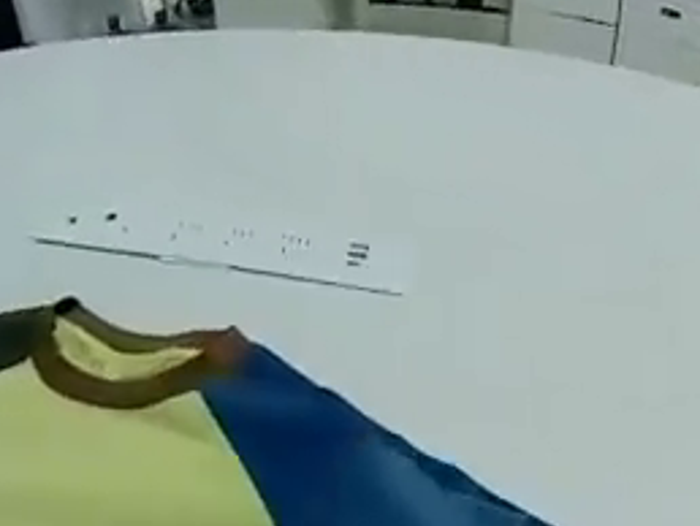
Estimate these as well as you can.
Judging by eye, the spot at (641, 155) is 20.9 in from the camera.
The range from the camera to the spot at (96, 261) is 15.1 in.
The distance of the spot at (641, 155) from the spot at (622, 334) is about 11.4 in.
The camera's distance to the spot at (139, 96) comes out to 25.9 in.
